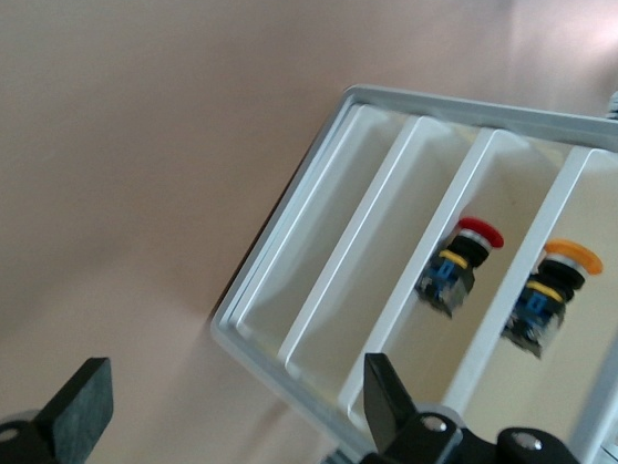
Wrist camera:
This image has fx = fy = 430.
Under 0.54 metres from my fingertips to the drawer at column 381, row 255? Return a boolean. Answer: true
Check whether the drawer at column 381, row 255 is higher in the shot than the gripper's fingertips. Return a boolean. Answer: true
